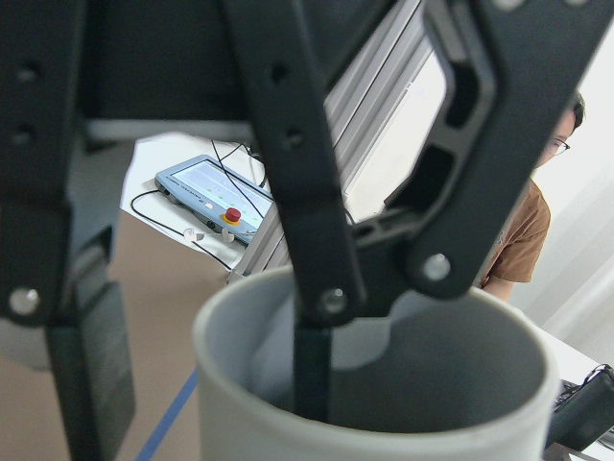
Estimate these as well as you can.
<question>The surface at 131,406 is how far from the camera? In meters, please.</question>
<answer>0.115 m</answer>
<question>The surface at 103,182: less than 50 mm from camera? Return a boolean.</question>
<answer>false</answer>
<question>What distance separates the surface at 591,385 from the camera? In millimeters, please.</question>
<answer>741 mm</answer>
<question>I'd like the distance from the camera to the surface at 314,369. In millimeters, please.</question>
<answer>93 mm</answer>
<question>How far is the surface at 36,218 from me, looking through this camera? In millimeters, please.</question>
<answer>78 mm</answer>
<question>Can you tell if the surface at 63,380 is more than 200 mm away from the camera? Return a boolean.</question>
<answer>false</answer>
